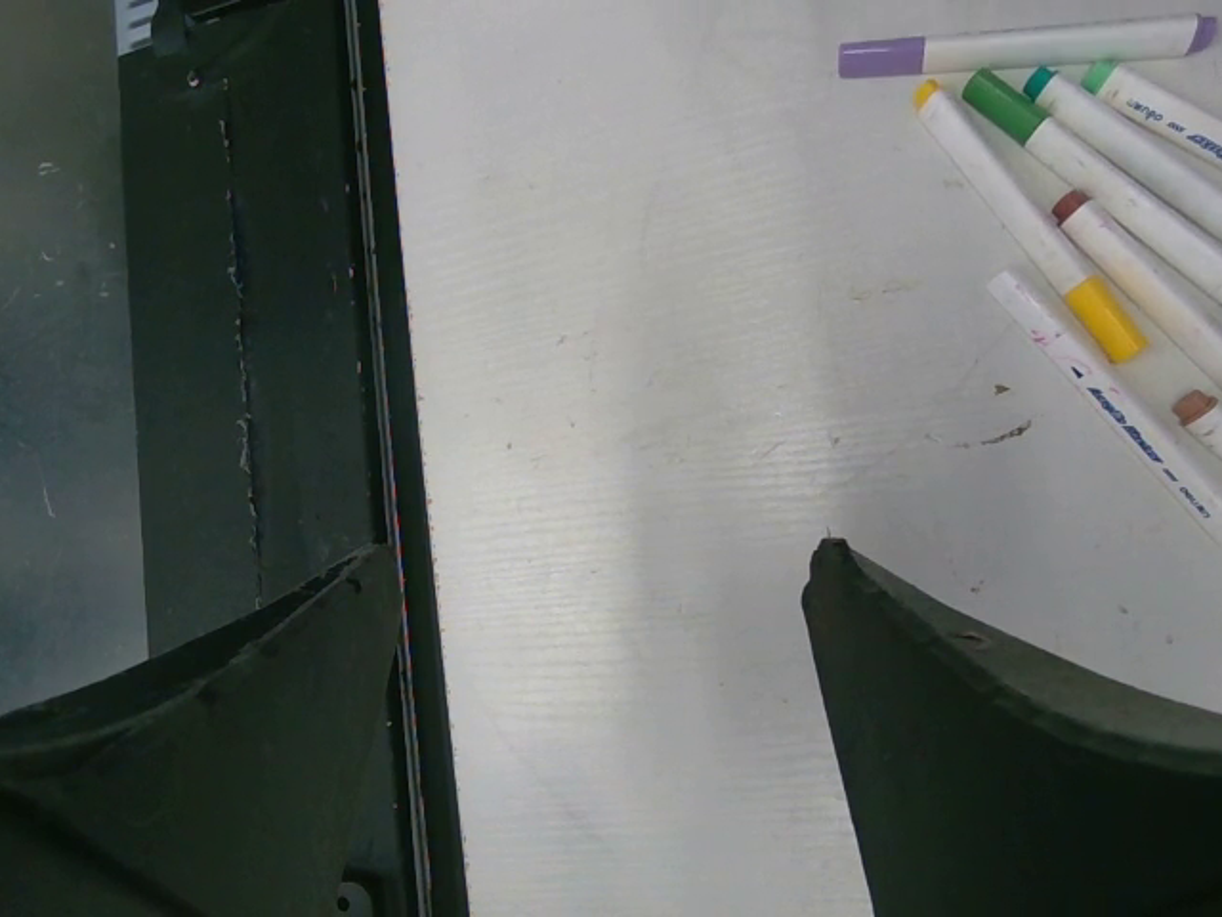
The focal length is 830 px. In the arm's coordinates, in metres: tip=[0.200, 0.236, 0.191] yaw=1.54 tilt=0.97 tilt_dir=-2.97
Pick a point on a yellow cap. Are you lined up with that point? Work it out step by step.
Yellow cap: at (1093, 304)
Where the gripper would land if it went straight down: (736, 538)
Gap right in the picture ≈ 0.125 m
Gap up in the picture ≈ 0.081 m
Picture right, in the arm's axes = (cos(yaw), sin(yaw)) = (cos(1.54), sin(1.54)) = (0.031, 1.000)
Picture up, in the arm's axes = (-sin(yaw), cos(yaw)) = (-1.000, 0.031)
Move = gap right × picture right + gap up × picture up = 0.125 × (0.031, 1.000) + 0.081 × (-1.000, 0.031) = (-0.077, 0.128) m
New position = tip + move = (0.200, 0.236) + (-0.077, 0.128) = (0.123, 0.364) m
Distance to move = √((-0.077)² + 0.128²) = 0.149 m
Lined up (within 0.02 m)? 0.149 ≥ 0.02, so no
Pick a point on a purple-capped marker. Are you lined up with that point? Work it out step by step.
Purple-capped marker: at (1165, 37)
Where the gripper would land if it went straight down: (736, 538)
Gap right in the picture ≈ 0.152 m
Gap up in the picture ≈ 0.175 m
Picture right, in the arm's axes = (cos(yaw), sin(yaw)) = (cos(1.54), sin(1.54)) = (0.031, 1.000)
Picture up, in the arm's axes = (-sin(yaw), cos(yaw)) = (-1.000, 0.031)
Move = gap right × picture right + gap up × picture up = 0.152 × (0.031, 1.000) + 0.175 × (-1.000, 0.031) = (-0.170, 0.157) m
New position = tip + move = (0.200, 0.236) + (-0.170, 0.157) = (0.030, 0.393) m
Distance to move = √((-0.170)² + 0.157²) = 0.231 m
Lined up (within 0.02 m)? 0.231 ≥ 0.02, so no
